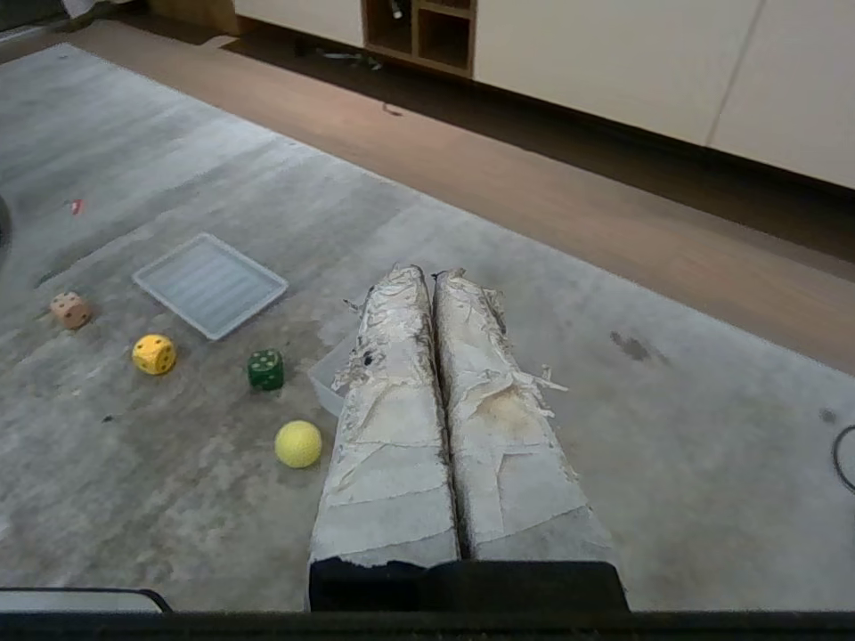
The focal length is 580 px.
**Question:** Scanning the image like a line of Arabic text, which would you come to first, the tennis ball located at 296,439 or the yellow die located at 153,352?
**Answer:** the tennis ball

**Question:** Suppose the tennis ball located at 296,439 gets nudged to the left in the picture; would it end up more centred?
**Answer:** no

